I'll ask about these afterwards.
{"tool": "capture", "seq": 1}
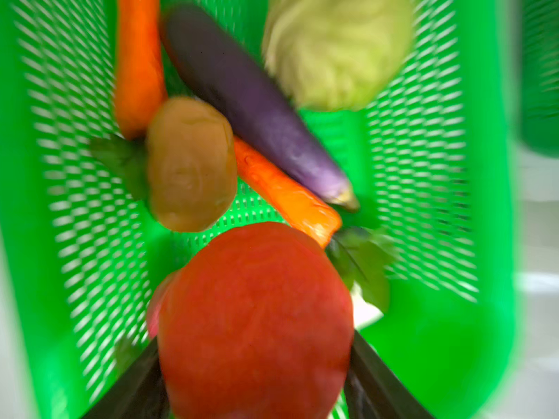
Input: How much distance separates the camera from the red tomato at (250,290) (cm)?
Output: approx. 6.7 cm
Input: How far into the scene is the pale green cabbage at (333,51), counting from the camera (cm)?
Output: approx. 13.9 cm
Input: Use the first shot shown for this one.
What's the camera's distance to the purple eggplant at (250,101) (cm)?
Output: approx. 16.6 cm
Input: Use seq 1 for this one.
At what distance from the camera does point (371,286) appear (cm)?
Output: approx. 18.5 cm
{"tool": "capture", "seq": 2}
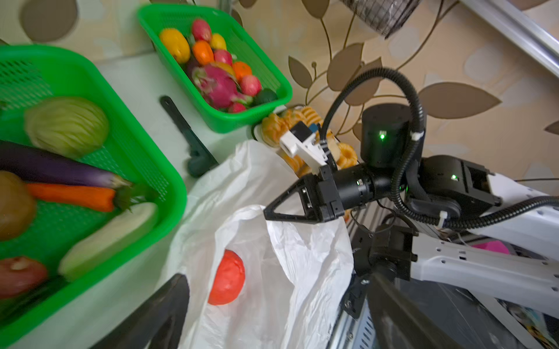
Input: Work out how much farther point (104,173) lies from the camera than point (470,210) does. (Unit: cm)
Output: approx. 10.6 cm
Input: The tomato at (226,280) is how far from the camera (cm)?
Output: approx. 28.4 cm
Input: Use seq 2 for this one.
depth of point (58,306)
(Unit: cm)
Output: approx. 20.1 cm
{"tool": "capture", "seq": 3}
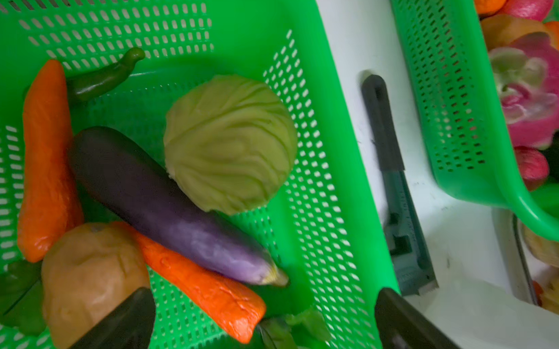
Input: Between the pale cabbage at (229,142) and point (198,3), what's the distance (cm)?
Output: approx. 11.4 cm
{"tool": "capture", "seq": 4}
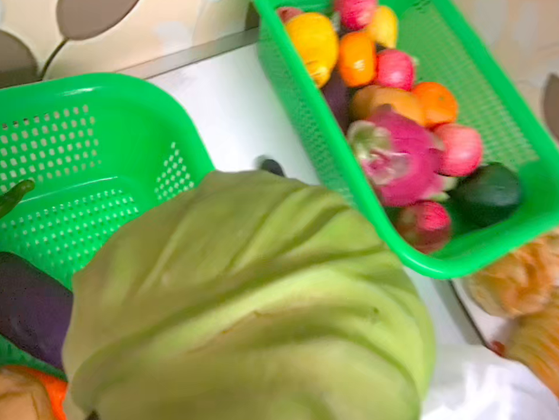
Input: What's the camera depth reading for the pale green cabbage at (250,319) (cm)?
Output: approx. 7.7 cm
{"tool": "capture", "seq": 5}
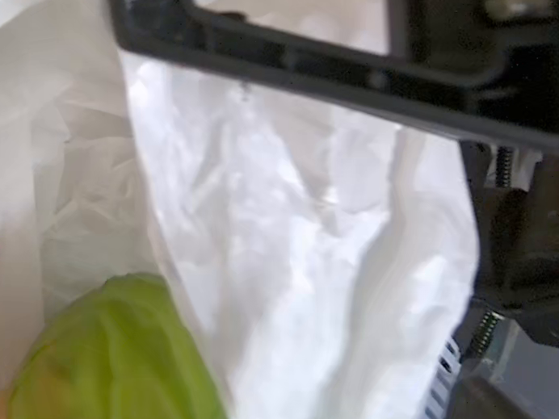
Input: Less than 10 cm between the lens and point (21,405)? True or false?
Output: false
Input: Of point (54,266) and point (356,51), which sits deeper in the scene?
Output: point (54,266)
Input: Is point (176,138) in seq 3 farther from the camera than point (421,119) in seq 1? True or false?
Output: false
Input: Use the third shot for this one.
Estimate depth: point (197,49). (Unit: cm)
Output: approx. 20.3 cm
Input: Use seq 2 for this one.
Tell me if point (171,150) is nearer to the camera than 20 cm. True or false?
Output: false
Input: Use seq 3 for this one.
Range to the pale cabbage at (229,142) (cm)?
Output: approx. 13.7 cm
